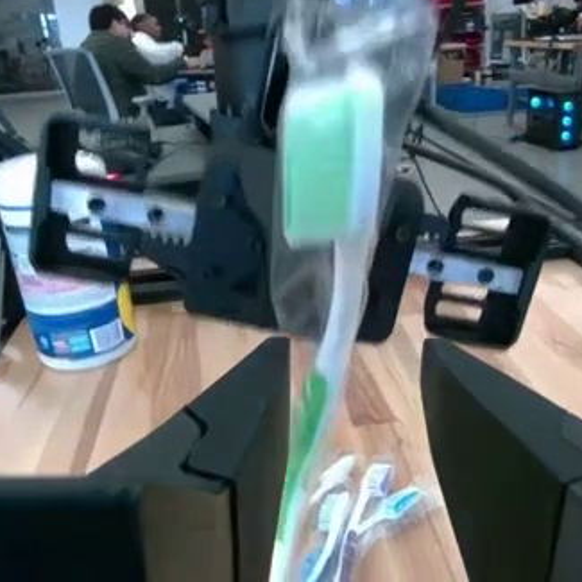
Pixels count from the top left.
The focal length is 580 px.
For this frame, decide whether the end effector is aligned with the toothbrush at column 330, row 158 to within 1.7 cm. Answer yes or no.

no

